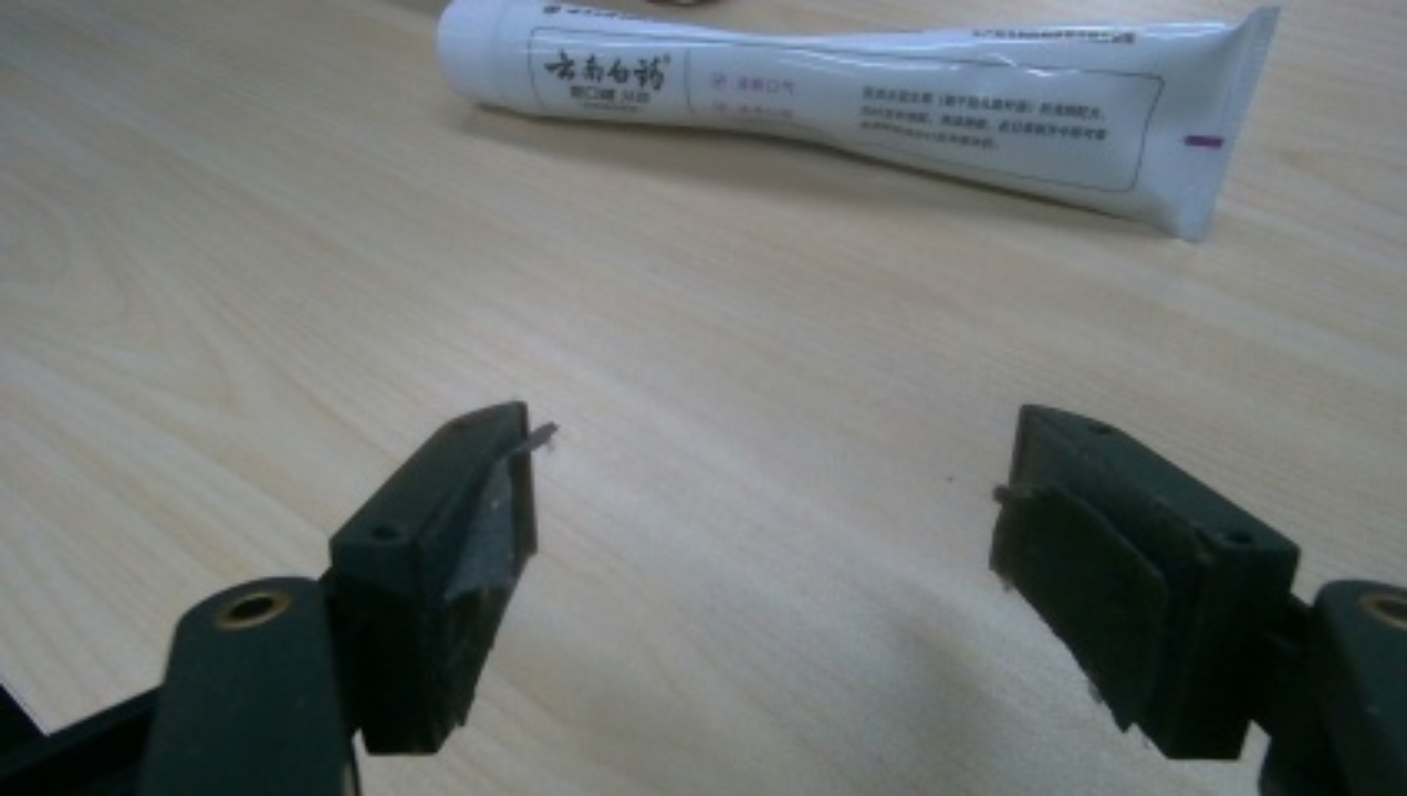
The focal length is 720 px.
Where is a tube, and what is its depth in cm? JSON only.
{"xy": [847, 101], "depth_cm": 16.7}
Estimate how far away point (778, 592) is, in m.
0.131
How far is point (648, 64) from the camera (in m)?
0.178
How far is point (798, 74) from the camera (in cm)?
16.7
